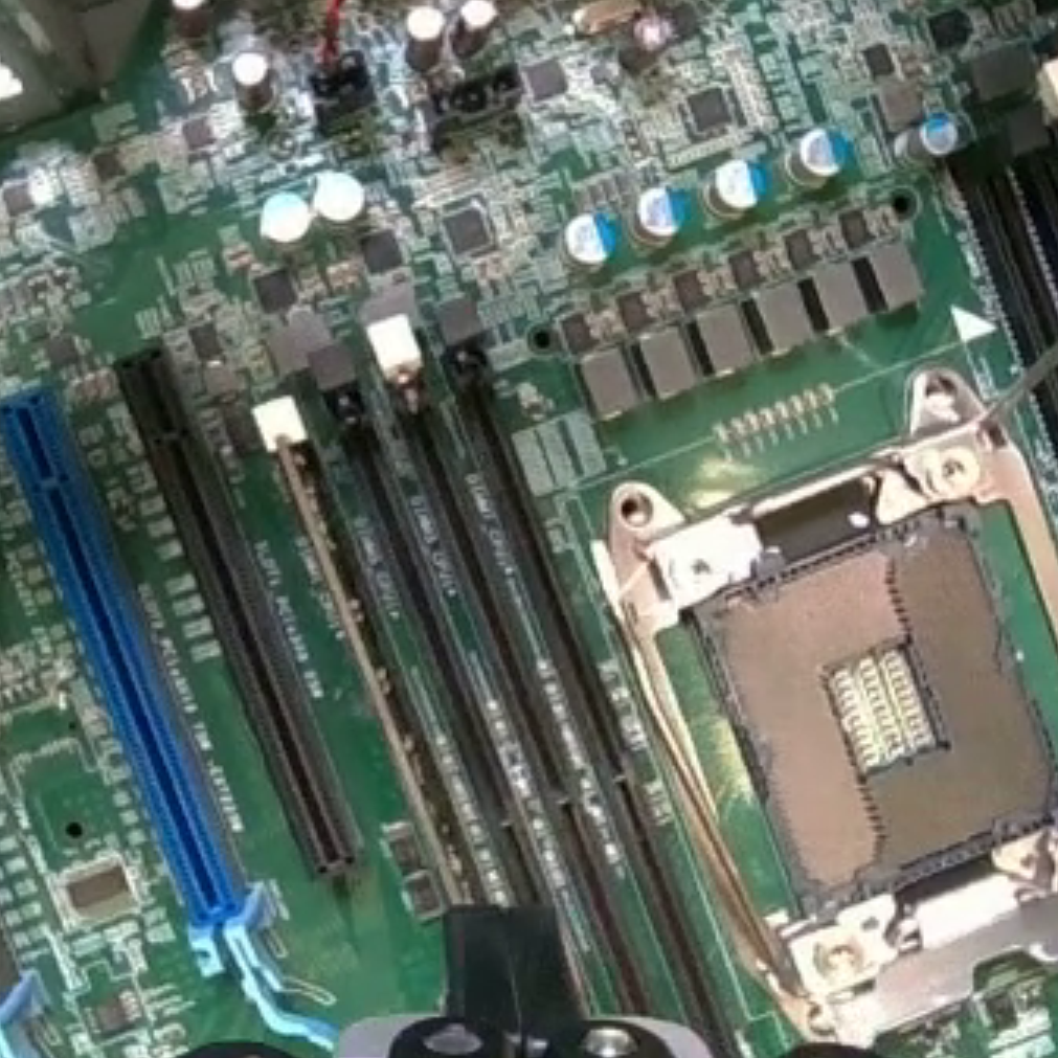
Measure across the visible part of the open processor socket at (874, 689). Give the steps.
True size: about 8.6 cm
Edges: (798, 487), (981, 968)
Size in the image = sqrt((981 - 798)^2 + (968 - 487)^2) = 515 px
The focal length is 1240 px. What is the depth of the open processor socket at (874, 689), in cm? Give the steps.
Depth = focal length * true size / size in the image = 1240 * 8.6 / 515 = 20.7 cm
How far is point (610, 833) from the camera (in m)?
0.212
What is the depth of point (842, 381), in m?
0.213
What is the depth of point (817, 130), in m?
0.204
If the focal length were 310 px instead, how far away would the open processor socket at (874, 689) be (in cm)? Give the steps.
Depth = focal length * true size / size in the image = 310 * 8.6 / 515 = 5.2 cm
